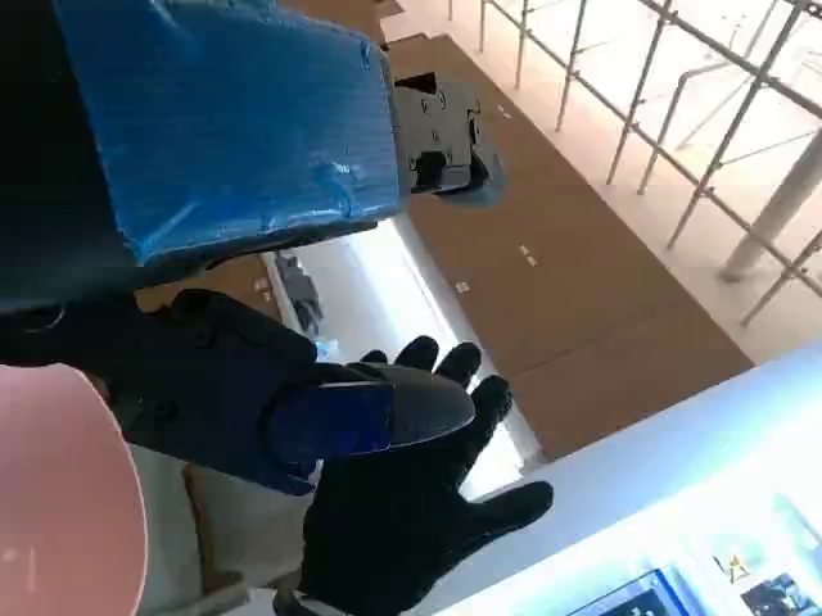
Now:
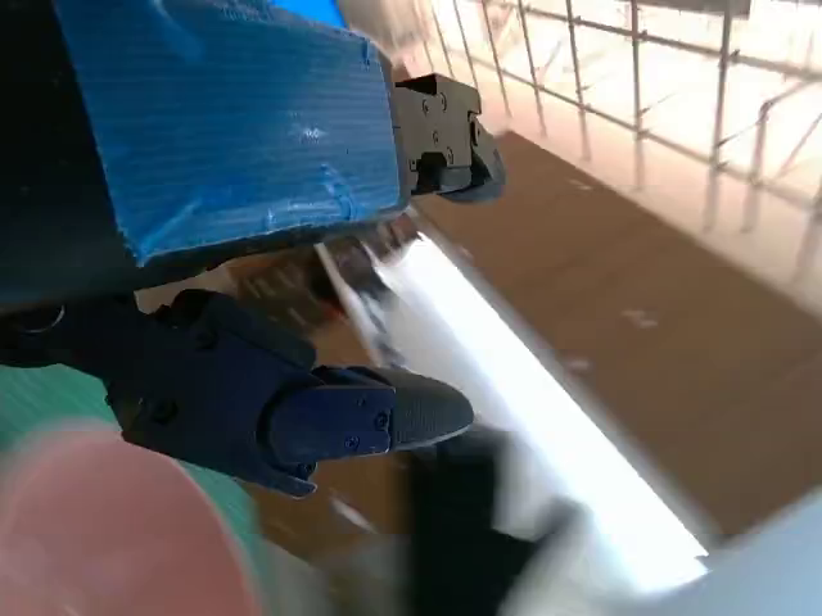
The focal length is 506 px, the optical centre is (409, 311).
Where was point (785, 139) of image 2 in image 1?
[693, 113]
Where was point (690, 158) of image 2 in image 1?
[610, 111]
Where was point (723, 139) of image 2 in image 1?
[642, 99]
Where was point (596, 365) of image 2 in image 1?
[477, 290]
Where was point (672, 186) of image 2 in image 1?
[587, 135]
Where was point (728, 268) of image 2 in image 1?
[617, 224]
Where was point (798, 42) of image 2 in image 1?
[728, 21]
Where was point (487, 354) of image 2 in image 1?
[381, 265]
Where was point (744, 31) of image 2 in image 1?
out of view
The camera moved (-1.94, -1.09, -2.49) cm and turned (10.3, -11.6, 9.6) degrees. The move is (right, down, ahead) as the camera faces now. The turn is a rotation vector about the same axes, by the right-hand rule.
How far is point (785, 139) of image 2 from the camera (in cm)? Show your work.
Match in image 1: (693, 113)
Lens distortion: small
Corrected for the turn = (693, 113) rotated by (-10.3, 11.6, -9.6) degrees = (787, 137)
Parallax in x = 787 − 785 = 2 px, too small to triangulate
Depth ≈ 247.0 cm
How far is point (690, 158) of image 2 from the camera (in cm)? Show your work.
Match in image 1: (610, 111)
Lens distortion: small
Corrected for the turn = (610, 111) rotated by (-10.3, 11.6, -9.6) degrees = (691, 156)
Parallax in y = 156 − 158 = -2 px, too small to triangulate
Depth ≈ 294.3 cm
